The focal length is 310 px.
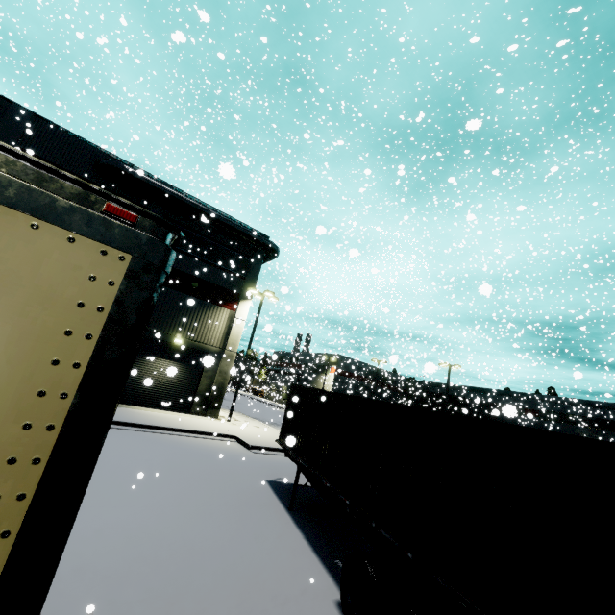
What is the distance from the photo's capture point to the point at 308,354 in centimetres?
6103

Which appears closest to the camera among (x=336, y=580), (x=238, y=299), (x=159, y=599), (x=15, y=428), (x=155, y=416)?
(x=15, y=428)

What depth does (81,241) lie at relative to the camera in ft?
4.22

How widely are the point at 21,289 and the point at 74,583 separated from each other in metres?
5.85

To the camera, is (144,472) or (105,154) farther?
(105,154)

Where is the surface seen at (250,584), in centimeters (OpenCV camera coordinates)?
(-101, 491, 544)

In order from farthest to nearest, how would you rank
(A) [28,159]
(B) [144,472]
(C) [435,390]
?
(C) [435,390] > (B) [144,472] > (A) [28,159]

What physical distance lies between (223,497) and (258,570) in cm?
349

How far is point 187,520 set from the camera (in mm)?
7203

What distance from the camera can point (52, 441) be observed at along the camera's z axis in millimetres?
1176

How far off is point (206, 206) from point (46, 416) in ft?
80.7

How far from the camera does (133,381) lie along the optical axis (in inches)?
782

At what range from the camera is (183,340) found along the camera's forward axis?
21547mm

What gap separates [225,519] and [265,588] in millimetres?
2622

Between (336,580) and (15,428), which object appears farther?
(336,580)

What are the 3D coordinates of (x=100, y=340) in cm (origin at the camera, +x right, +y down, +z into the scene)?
(-87, 14, 129)

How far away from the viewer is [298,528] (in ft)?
26.6

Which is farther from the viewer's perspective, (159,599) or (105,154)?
(105,154)

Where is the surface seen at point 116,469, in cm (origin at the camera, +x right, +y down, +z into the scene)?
(-575, 488, 927)

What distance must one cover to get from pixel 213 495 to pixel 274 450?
26.0 feet

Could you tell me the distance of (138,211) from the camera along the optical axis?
1442mm

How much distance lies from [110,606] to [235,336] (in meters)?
19.6

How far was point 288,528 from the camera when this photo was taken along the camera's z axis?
26.4 feet
